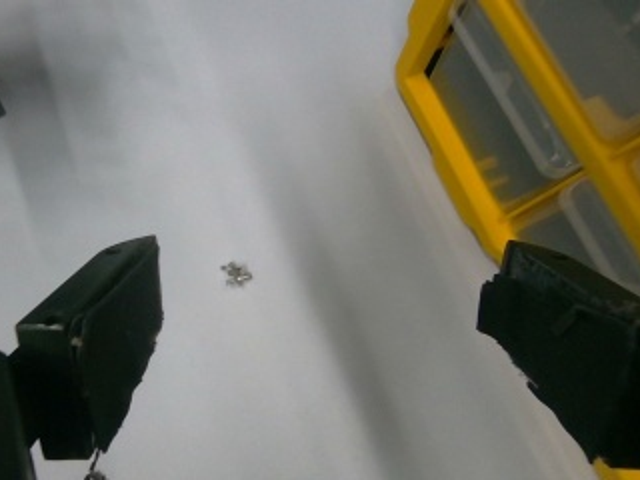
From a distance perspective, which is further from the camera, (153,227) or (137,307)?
(153,227)

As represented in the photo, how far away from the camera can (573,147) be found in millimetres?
218

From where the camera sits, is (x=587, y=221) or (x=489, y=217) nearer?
(x=587, y=221)

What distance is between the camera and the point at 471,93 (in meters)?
0.28

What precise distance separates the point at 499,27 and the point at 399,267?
6.09 inches

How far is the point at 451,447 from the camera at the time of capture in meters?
0.28

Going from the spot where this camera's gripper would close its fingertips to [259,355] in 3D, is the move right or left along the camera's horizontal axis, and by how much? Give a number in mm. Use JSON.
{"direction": "left", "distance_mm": 39}

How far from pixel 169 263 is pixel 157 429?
10.5 centimetres

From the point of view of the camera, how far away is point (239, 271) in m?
0.29

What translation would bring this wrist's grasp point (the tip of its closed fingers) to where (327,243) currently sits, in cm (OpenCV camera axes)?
(0.5, -0.4, 19.4)

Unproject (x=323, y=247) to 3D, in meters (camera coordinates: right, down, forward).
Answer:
(0.001, 0.005, 0.305)

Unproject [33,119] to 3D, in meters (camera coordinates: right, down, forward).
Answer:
(-0.210, -0.089, 0.300)

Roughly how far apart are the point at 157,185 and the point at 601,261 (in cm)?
26.9

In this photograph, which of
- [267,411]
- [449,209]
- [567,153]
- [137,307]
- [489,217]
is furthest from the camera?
[449,209]

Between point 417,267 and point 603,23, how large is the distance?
0.557ft

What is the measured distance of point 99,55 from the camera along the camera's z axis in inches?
12.61

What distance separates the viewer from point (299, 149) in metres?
0.32

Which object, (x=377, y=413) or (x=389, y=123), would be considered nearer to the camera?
(x=377, y=413)

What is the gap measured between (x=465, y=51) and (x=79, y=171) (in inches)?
10.52

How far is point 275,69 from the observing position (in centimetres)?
33.6

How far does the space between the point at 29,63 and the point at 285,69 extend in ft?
0.64

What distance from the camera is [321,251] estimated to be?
0.30 m

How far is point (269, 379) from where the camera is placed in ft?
0.92

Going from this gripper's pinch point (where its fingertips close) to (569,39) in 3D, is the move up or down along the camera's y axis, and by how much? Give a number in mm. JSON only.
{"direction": "up", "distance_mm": 97}

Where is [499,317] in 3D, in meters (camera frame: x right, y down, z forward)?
(0.037, 0.016, 0.093)

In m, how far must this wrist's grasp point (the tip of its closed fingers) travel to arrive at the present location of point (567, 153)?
0.17

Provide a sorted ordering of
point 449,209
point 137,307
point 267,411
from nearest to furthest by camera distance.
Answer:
point 137,307 → point 267,411 → point 449,209
